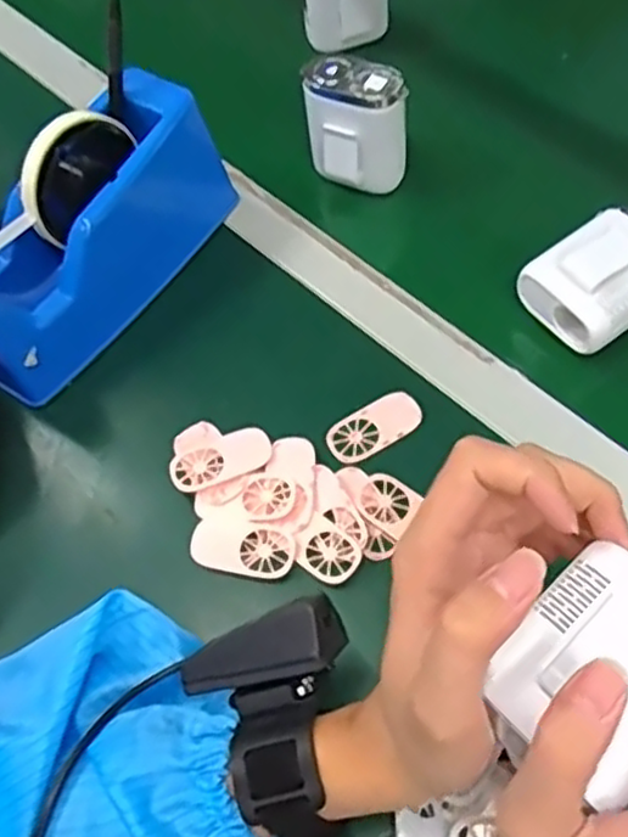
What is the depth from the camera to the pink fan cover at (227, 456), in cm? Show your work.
Opposite edges: (170, 477), (270, 440)
Actual size parallel to the image plane ≈ 6.2 cm
Size in pixels = √((270 − 170)² + (477 − 440)²) = 107 px
Focal length ≈ 780 px
Distance = focal length × actual size ÷ size in pixels = 780 × 6.2 ÷ 107 = 45.2 cm
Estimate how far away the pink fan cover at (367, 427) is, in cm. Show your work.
Opposite edges: (330, 453), (417, 403)
Actual size parallel to the image plane ≈ 6.0 cm
Size in pixels = √((417 − 330)² + (453 − 403)²) = 100 px
Distance = focal length × actual size ÷ size in pixels = 780 × 6.0 ÷ 100 = 46.8 cm
